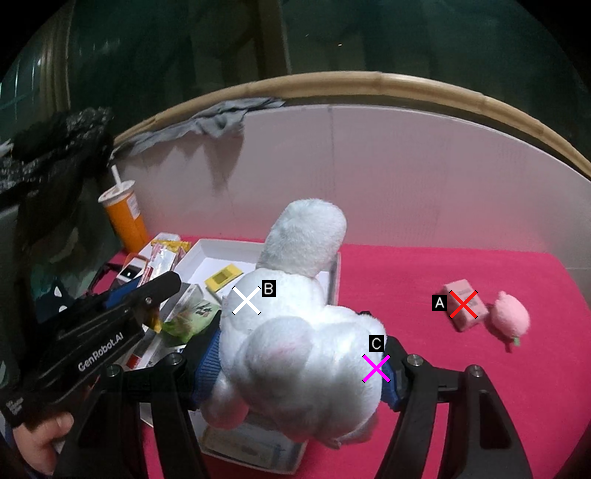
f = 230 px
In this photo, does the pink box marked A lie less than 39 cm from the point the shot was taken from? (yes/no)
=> Yes.
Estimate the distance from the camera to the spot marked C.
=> Around 6.9 cm.
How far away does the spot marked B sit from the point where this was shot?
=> Around 9.0 cm.
